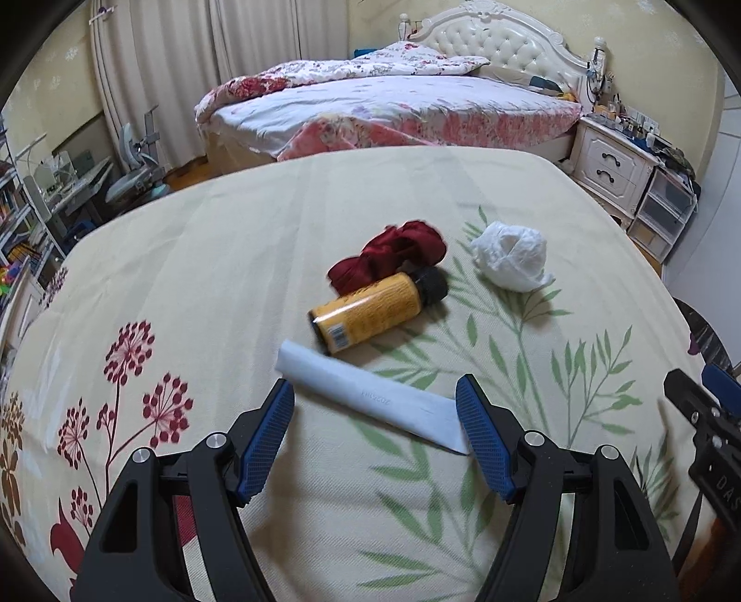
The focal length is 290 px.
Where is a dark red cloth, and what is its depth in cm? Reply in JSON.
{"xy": [417, 243], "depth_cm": 14.1}
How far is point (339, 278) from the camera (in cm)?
14.2
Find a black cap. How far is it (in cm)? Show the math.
Pixel: (430, 283)
Edge pixels: (423, 268), (438, 302)
Size in pixels = √((438 - 423)² + (302 - 268)²) = 37 px
True size ≈ 1.9 cm
Depth = focal length · true size / size in pixels = 290 · 1.9 / 37 = 14.9 cm
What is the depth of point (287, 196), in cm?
23.7
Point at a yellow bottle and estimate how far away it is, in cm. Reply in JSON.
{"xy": [348, 320], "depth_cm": 12.3}
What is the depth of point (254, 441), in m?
0.07
